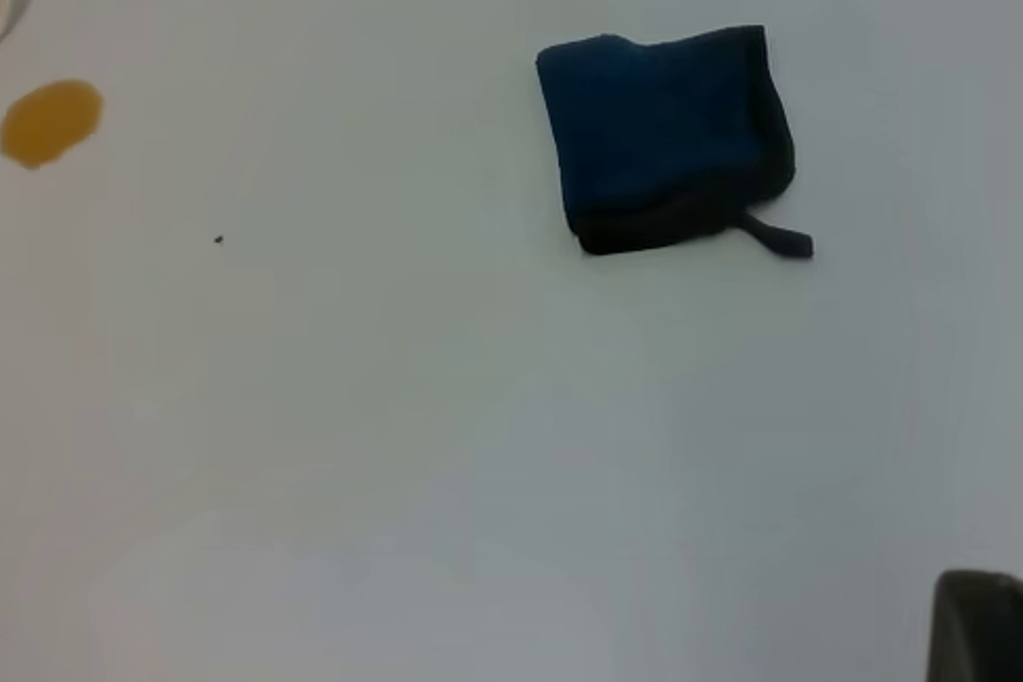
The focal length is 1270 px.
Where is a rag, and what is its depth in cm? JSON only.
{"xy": [662, 134], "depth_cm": 58.5}
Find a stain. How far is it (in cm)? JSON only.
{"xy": [49, 122], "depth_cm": 62.5}
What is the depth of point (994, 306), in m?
0.540
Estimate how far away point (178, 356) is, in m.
0.552
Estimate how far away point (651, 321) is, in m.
0.548
